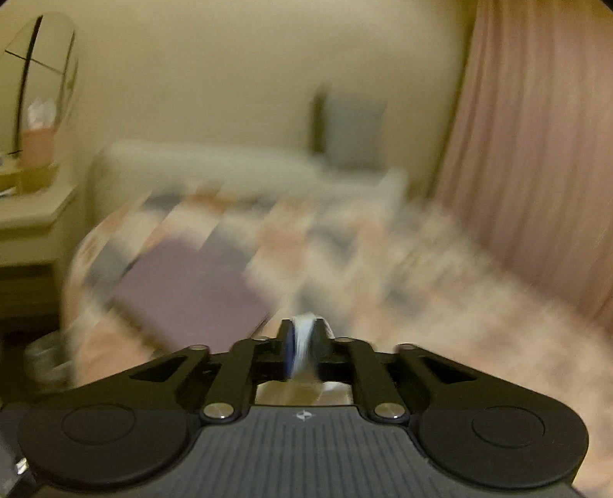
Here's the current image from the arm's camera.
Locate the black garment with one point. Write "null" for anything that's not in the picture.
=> null
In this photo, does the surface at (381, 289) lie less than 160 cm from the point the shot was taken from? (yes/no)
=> yes
